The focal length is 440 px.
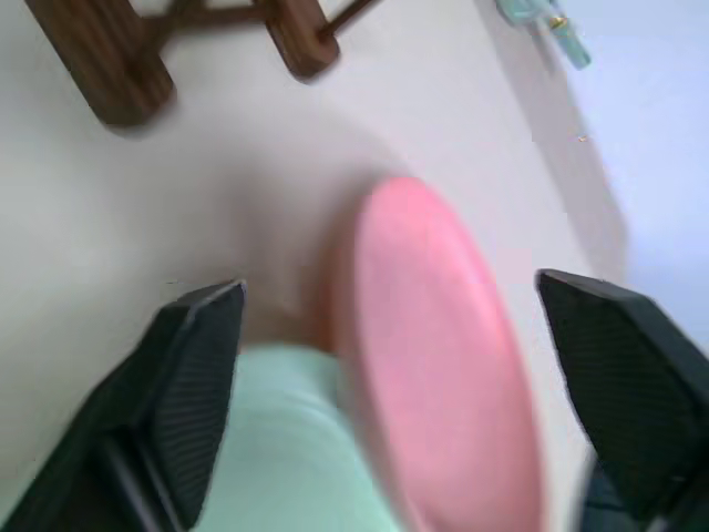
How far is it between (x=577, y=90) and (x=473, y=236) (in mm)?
423

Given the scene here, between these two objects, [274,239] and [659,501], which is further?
[274,239]

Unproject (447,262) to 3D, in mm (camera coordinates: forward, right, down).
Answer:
(263, 59, -2)

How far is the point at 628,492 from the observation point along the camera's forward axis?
0.232 ft

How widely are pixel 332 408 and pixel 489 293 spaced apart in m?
0.14

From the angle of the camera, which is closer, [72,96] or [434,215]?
[72,96]

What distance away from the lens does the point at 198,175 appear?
17.4cm

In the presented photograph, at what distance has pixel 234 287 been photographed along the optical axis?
9.3cm

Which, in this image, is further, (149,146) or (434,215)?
(434,215)

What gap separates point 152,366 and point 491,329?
24.8cm

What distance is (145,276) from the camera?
0.15 meters

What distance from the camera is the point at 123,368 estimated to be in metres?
0.06

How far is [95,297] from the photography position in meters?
0.14

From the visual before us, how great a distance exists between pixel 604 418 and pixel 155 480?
0.242 ft

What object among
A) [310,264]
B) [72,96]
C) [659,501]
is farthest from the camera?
[310,264]

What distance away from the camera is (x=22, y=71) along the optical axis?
143 millimetres

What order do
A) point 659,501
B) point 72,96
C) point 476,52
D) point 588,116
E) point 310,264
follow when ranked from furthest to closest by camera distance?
point 588,116 → point 476,52 → point 310,264 → point 72,96 → point 659,501

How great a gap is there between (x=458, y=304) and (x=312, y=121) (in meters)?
0.14

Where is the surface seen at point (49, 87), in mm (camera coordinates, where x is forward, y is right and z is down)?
(148, -103, -61)

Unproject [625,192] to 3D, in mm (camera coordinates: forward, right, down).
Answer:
(654, 418, -111)

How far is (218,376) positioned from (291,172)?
14.4 cm

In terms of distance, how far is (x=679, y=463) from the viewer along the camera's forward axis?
2.40 inches

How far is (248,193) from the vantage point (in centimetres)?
18.8
